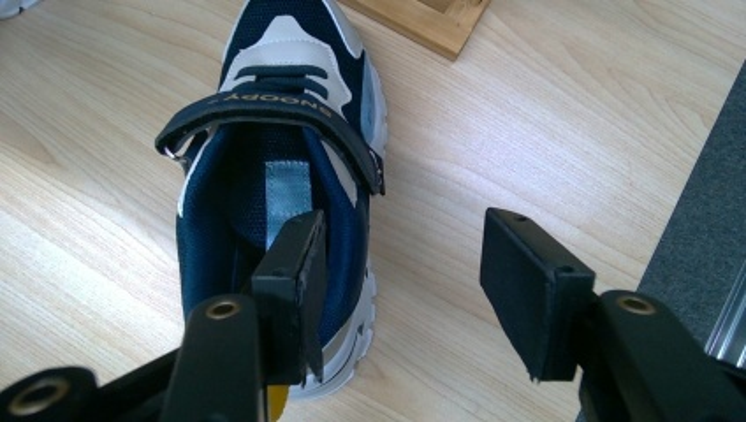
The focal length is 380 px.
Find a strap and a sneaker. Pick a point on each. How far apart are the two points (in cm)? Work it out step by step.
Strap: at (226, 108), depth: about 13.5 cm
Sneaker: at (278, 139), depth: about 17.9 cm
Difference in the image plane: about 0.9 cm
Depth difference = 17.9 - 13.5 = 4.4 cm
Distance = sqrt(difference in the image plane^2 + depth difference^2) = sqrt(0.9^2 + 4.4^2) = 4.5 cm
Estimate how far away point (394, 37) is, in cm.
24.8
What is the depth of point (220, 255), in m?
0.16
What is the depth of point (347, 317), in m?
0.14
